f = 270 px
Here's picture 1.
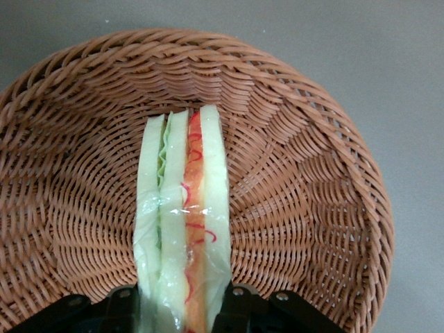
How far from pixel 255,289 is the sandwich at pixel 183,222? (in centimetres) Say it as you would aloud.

five centimetres

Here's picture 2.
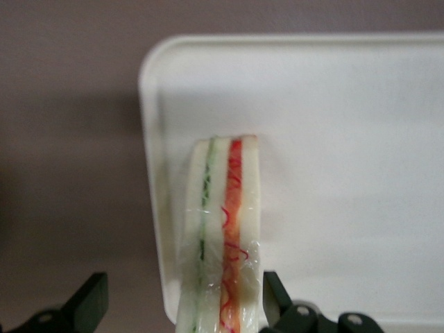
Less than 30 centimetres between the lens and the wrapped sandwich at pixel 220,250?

yes

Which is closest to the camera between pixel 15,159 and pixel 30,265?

pixel 15,159

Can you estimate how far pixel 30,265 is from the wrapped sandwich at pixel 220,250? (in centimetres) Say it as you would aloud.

twenty-two centimetres

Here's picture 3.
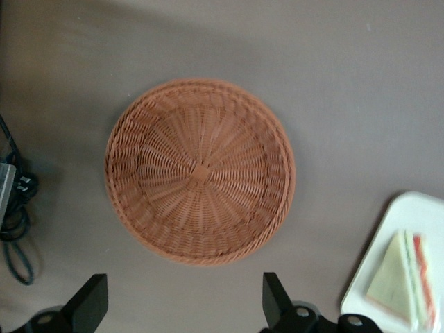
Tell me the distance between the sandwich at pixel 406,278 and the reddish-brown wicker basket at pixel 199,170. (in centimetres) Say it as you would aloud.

thirty-eight centimetres

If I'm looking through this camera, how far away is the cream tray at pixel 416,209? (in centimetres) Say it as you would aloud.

forty-five centimetres

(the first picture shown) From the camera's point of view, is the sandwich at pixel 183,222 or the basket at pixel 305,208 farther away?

the basket

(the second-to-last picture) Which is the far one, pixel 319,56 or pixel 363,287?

pixel 363,287

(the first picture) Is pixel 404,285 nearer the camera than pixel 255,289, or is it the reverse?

pixel 255,289

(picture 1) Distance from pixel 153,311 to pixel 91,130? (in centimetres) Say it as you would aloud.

fourteen centimetres

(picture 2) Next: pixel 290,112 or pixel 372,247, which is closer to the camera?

pixel 290,112

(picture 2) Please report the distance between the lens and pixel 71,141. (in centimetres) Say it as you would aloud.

twenty-two centimetres

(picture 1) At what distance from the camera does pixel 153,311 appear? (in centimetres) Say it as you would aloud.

twelve centimetres

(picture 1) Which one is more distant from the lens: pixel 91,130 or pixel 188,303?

pixel 91,130

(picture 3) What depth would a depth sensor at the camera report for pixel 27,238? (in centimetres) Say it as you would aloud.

fifty-one centimetres

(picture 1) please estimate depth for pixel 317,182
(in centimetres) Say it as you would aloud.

twenty centimetres

